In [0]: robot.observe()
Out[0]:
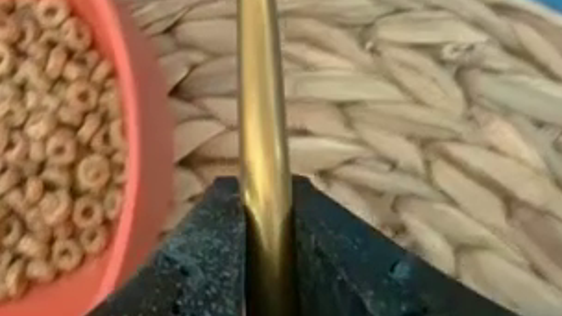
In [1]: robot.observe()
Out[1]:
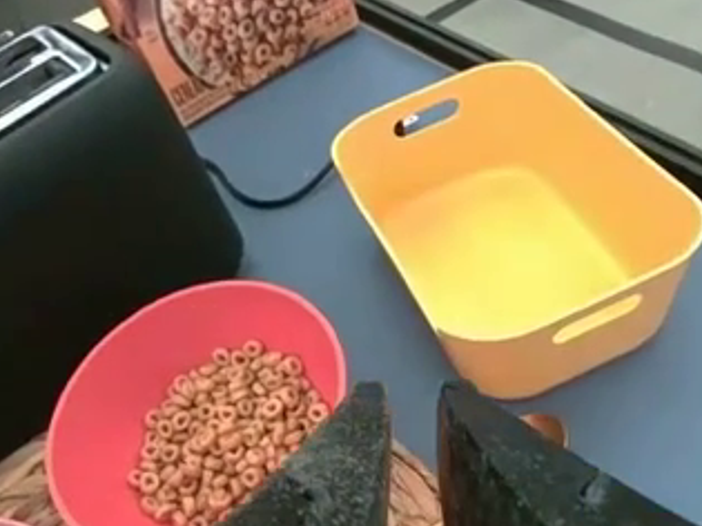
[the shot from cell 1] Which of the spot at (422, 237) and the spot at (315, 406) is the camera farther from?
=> The spot at (422, 237) sits farther back.
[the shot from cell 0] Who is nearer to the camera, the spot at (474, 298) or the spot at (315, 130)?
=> The spot at (474, 298) is closest.
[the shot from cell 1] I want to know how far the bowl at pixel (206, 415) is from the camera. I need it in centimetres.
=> 38.6 cm from the camera.
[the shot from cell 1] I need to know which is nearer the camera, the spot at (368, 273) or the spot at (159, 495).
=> Closer: the spot at (159, 495)
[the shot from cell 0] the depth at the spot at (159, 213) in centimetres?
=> Close to 15.5 cm.
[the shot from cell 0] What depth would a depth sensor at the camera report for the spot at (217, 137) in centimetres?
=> 20.1 cm or so.
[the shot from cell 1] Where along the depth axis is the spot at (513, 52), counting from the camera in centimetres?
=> Approximately 205.7 cm.
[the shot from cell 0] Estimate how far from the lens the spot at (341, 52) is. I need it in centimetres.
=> Roughly 19.1 cm.
